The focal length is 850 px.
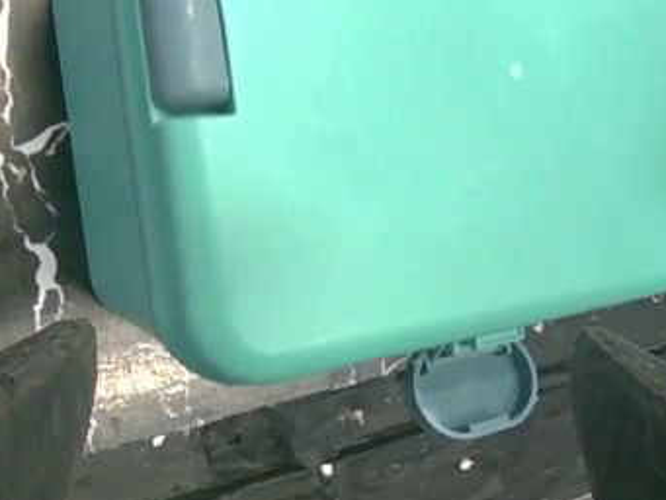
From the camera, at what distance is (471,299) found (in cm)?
23.9

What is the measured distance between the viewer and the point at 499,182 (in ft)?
0.793

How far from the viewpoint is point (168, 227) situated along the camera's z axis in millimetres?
211

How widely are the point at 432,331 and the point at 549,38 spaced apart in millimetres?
94

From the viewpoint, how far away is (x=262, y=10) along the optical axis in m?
0.210

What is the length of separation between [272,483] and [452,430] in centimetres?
13.6

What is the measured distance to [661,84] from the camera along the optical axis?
0.268m

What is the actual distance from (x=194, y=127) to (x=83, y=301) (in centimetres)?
16.2

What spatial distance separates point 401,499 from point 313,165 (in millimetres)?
247

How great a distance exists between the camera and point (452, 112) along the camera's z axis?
235 millimetres

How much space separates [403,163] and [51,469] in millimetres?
131

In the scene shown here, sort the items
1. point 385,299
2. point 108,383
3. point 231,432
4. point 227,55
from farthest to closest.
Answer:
point 231,432
point 108,383
point 385,299
point 227,55

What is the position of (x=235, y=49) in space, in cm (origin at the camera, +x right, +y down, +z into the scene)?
(-2.4, -4.9, 20.7)

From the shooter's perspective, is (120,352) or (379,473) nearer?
(120,352)

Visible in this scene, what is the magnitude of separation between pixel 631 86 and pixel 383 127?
91 millimetres

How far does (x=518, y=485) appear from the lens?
0.443 metres

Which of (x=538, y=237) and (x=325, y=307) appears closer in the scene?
(x=325, y=307)

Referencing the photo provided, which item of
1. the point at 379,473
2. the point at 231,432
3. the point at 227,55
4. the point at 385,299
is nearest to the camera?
the point at 227,55

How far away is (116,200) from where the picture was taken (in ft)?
0.866

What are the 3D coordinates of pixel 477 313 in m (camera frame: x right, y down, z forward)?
(0.041, 0.018, 0.240)

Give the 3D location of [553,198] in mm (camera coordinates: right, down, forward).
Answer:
(66, -15, 250)

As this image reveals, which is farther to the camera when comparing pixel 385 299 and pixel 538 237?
pixel 538 237

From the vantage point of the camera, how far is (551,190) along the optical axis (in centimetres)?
25.0
